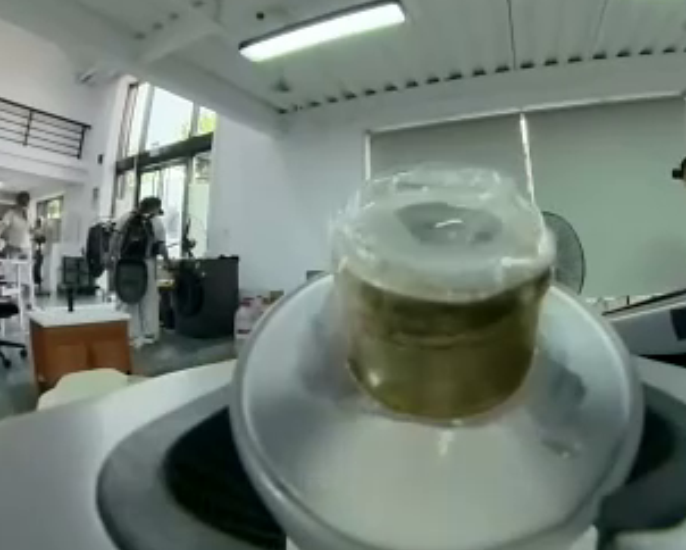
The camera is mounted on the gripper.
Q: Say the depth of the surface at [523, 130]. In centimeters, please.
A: 300.1 cm
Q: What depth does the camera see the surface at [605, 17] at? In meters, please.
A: 1.648 m
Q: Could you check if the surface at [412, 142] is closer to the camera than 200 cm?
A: No
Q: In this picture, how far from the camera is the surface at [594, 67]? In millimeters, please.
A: 2376 mm
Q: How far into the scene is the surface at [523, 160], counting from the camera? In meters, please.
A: 3.039 m
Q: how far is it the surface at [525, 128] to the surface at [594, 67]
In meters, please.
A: 0.982 m
